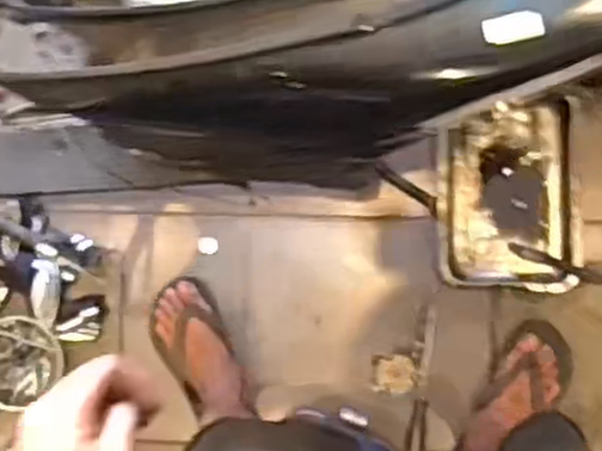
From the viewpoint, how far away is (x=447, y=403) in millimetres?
1378

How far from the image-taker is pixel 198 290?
1432 mm

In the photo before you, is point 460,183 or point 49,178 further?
point 460,183

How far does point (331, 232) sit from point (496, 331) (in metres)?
0.315

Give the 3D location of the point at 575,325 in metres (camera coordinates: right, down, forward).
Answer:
(0.436, 0.158, 1.336)

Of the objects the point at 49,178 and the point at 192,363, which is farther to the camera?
the point at 192,363

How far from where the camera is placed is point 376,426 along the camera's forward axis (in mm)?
1399

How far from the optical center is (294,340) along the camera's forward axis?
143.4cm

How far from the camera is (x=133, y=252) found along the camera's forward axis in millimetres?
1475

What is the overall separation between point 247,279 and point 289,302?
8.1 cm

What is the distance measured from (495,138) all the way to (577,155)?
5.30 inches

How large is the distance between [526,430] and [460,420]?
1.615 feet

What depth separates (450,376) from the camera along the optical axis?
4.538 ft

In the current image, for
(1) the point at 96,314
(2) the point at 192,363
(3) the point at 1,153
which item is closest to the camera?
(3) the point at 1,153

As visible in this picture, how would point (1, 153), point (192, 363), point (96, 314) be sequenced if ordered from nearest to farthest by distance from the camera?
point (1, 153)
point (192, 363)
point (96, 314)

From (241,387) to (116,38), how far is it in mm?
661

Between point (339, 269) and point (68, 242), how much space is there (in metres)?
0.465

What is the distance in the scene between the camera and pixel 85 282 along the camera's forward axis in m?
1.455

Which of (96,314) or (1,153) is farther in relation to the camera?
(96,314)

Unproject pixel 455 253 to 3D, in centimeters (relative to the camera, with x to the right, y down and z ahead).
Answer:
(25.7, 4.7, 140.0)

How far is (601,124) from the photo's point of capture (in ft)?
4.450

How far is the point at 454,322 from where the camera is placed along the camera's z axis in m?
1.387

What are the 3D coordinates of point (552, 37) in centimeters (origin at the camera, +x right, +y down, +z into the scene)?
(20.0, -14.9, 66.3)
